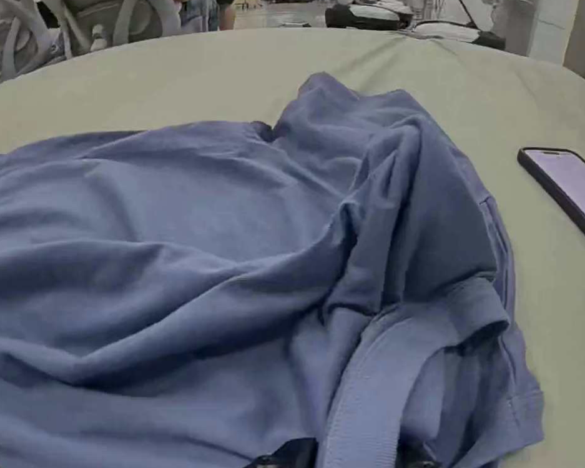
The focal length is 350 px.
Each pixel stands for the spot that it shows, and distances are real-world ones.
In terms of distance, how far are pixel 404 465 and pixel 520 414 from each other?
6.0 cm

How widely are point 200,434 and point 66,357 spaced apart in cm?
6.9

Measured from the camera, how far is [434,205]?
0.432 ft

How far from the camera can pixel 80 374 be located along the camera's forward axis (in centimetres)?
12.2

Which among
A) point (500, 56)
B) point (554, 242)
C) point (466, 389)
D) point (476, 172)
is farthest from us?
point (500, 56)

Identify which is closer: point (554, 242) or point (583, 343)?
point (583, 343)

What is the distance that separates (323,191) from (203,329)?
100 mm

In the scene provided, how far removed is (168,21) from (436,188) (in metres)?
1.26

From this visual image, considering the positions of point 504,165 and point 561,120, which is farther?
point 561,120

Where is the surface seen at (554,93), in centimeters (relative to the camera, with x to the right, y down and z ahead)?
(42.0, -25.8, 46.0)

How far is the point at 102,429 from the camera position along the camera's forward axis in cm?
11.0

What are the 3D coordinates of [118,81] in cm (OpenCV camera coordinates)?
(-29.4, -25.7, 52.6)

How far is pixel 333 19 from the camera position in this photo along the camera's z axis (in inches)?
120.25

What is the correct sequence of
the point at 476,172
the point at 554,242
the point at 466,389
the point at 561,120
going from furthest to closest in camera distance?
1. the point at 561,120
2. the point at 476,172
3. the point at 554,242
4. the point at 466,389

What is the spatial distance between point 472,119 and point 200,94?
1.007ft

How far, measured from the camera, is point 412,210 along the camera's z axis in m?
0.13

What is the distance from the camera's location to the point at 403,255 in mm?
132

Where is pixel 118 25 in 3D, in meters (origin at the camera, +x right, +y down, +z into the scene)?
(-0.581, -0.679, 0.964)

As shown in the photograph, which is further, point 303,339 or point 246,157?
point 246,157

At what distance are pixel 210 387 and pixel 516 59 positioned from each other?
2.999 ft

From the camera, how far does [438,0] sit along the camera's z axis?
2788mm

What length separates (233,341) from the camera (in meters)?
0.13

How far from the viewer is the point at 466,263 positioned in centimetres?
12.7
